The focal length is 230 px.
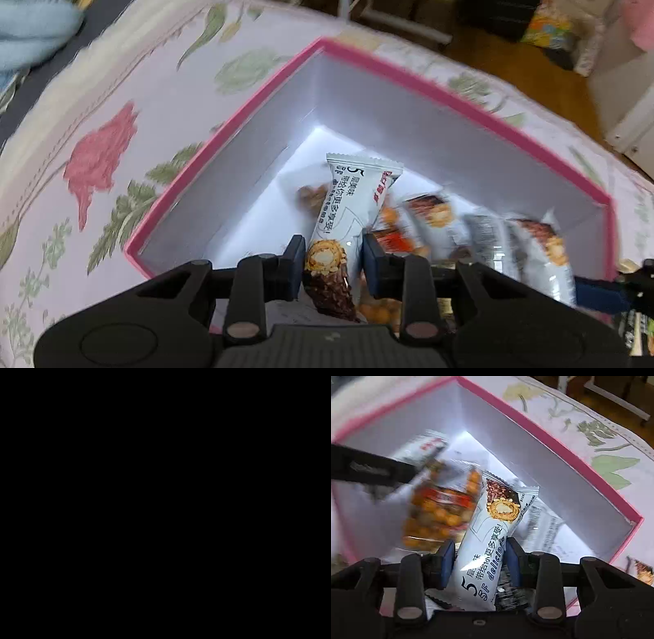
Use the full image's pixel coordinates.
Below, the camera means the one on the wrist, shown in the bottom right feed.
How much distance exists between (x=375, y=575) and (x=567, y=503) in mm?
221

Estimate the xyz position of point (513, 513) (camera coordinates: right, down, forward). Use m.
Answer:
(0.013, 0.004, 0.154)

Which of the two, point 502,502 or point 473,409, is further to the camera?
point 473,409

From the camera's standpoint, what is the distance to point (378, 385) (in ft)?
1.718

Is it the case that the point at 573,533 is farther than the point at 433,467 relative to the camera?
No

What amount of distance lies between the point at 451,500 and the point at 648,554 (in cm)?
26.1

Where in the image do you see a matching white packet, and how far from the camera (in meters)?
[491,547], 0.140 meters

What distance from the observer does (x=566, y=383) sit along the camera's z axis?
850 millimetres

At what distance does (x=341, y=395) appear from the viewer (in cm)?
52.1

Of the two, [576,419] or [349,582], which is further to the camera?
[576,419]

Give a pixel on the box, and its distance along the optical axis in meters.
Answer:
[548, 439], 0.224 meters

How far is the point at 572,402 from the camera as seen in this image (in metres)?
0.417

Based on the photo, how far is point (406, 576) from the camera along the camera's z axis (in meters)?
0.078

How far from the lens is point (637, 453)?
13.44 inches

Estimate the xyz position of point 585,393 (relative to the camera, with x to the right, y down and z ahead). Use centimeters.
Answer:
(50.1, -58.8, 108.2)

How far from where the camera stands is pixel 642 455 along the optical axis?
33.8 centimetres

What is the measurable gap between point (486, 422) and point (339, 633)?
0.978 ft

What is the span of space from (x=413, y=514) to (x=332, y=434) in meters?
0.380

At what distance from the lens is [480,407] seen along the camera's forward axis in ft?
0.955
